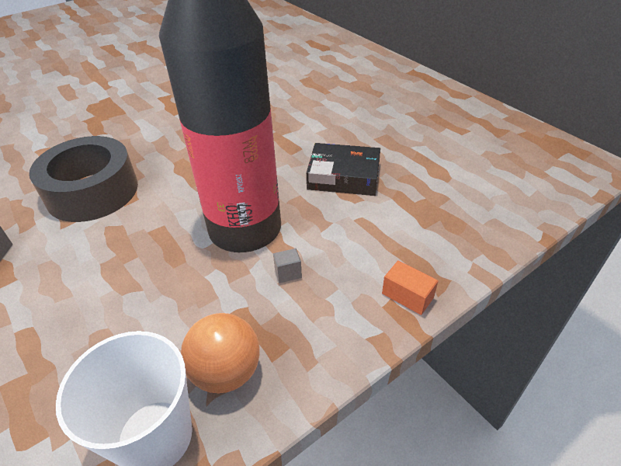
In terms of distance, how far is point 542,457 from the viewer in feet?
3.734

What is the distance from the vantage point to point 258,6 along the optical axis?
42.63 inches

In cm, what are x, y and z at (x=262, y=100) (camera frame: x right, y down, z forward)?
(-4.3, -12.0, 42.6)

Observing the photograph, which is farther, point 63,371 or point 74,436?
point 63,371

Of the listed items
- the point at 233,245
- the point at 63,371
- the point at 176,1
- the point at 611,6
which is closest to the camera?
the point at 176,1

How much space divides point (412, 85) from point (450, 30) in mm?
104

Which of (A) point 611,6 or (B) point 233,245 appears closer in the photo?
(B) point 233,245

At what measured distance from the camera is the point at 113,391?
0.372 m

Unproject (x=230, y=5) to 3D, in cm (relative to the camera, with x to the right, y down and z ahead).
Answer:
(-6.3, -17.8, 36.7)

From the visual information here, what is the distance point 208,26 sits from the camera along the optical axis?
0.364 m

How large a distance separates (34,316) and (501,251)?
50.1 centimetres

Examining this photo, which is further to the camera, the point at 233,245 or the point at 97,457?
the point at 233,245

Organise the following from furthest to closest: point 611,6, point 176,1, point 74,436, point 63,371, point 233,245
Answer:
point 611,6 > point 233,245 > point 63,371 > point 176,1 > point 74,436

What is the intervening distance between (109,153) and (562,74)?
626mm

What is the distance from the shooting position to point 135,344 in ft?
1.178

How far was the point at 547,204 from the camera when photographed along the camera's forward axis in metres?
0.578

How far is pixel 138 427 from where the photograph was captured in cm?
38.9

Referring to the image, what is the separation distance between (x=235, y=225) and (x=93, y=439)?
0.786 ft

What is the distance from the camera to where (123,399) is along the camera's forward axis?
1.254 ft

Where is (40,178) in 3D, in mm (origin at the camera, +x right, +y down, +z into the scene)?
(-323, -65, 561)

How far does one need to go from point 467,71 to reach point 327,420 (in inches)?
24.59

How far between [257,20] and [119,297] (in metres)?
0.306

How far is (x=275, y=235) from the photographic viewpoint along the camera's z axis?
54.5cm
